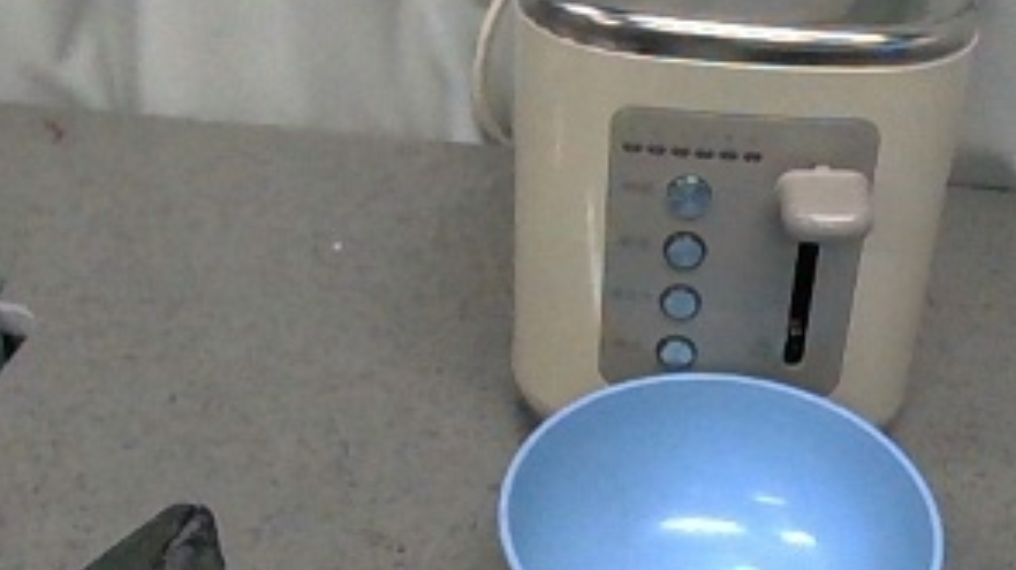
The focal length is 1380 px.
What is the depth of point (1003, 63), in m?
0.667
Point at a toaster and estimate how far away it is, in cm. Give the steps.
Location: (741, 25)
Edge pixels: (517, 107), (959, 120)
Span in the image = √((959 − 517)² + (120 − 107)²) = 442 px
True span ≈ 14.3 cm
Distance = focal length × true span / span in the image = 1380 × 14.3 / 442 = 44.6 cm
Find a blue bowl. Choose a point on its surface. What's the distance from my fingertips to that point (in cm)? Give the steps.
Where the fingertips would meet: pixel (792, 554), depth ≈ 10.2 cm
Blue bowl: pixel (727, 551), depth ≈ 47.6 cm
Forward = object depth − fingertip depth = 47.6 − 10.2 = 37.4 cm
Right of the fingertips ≈ 1.6 cm
Down from the fingertips ≈ 6.7 cm
Total distance = √(forward² + right² + down²) = √(37.4² + 1.6² + 6.7²) = 38.0 cm
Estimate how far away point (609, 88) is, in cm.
42.6
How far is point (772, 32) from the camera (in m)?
0.413
